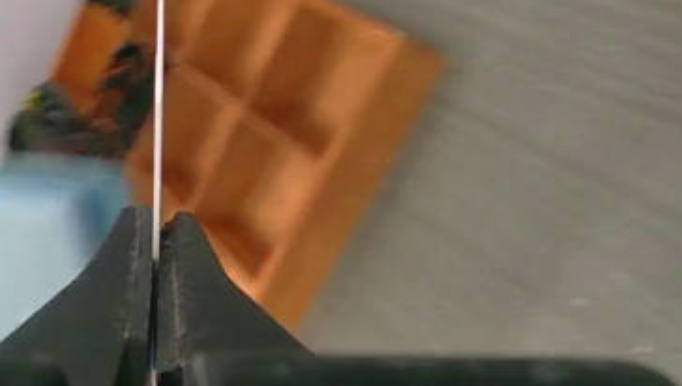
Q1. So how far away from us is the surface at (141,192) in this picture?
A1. ~23.4 inches.

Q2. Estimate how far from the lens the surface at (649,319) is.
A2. ~16.0 inches.

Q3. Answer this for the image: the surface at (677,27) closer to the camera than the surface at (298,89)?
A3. Yep.

